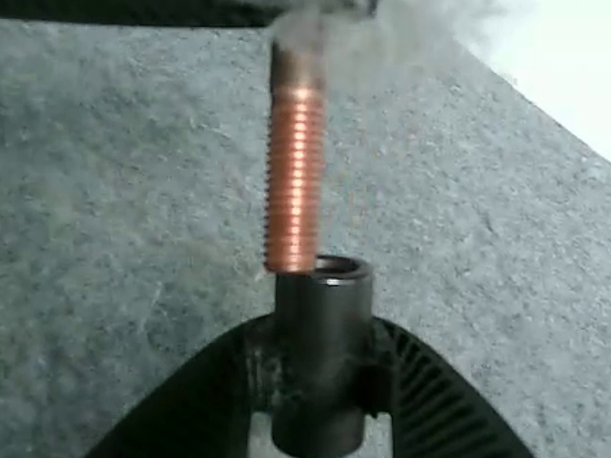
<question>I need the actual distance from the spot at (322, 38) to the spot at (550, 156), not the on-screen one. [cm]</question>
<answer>35.6 centimetres.</answer>
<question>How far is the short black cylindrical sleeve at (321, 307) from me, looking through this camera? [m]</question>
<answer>0.112 metres.</answer>
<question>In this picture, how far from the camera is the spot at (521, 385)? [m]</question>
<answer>0.262 metres.</answer>
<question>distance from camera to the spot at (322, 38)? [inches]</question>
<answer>4.3 inches.</answer>
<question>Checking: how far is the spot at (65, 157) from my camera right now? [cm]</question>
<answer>25.6 centimetres.</answer>
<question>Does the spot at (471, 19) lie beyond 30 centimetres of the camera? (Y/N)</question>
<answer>Y.</answer>
